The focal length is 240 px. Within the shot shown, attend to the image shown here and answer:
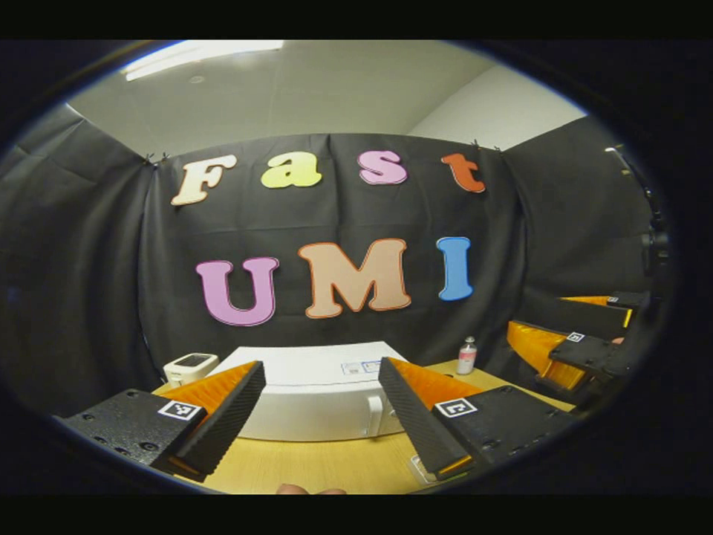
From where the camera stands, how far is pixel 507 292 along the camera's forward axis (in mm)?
745

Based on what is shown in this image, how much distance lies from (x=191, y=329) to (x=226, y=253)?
1.120ft

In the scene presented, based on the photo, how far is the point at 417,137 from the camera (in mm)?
803

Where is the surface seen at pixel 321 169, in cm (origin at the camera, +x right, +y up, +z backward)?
(-10.7, 38.6, -74.4)

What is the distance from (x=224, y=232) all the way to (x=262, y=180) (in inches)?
9.44

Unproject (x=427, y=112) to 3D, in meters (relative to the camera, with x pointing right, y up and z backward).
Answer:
(0.427, 0.934, -0.970)

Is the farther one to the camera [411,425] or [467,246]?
[467,246]

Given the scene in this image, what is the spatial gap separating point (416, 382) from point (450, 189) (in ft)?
2.753

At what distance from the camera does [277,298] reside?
705 mm

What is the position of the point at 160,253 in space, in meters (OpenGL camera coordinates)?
(-0.700, 0.065, -0.635)

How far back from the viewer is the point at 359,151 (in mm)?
770

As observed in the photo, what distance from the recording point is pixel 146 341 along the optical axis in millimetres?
602

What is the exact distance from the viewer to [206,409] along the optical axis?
0.203 ft

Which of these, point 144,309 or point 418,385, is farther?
point 144,309

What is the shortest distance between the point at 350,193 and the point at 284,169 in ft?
0.816

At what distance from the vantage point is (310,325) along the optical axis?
2.360ft

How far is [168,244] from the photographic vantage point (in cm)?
64.4

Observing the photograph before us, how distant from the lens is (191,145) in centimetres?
97.8

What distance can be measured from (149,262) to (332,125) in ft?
3.850

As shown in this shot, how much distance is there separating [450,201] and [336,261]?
47.4 cm

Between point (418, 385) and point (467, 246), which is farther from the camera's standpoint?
point (467, 246)
